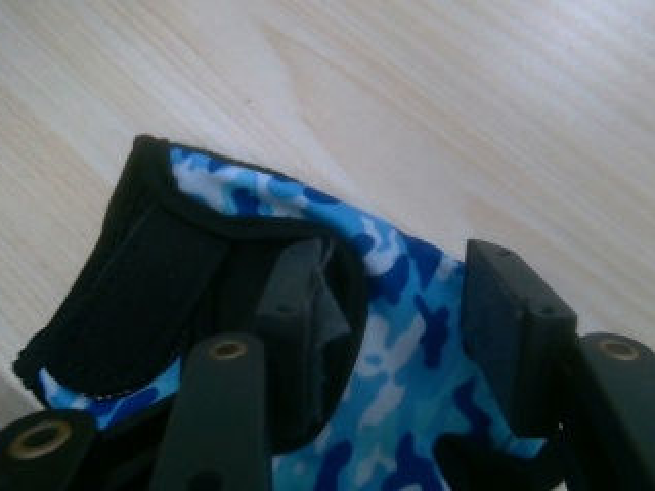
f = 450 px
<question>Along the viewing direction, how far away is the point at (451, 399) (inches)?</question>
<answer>3.6</answer>
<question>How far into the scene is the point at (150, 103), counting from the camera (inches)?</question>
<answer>5.5</answer>
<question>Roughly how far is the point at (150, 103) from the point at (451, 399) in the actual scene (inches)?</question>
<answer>4.7</answer>
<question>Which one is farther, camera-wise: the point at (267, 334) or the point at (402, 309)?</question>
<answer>point at (402, 309)</answer>
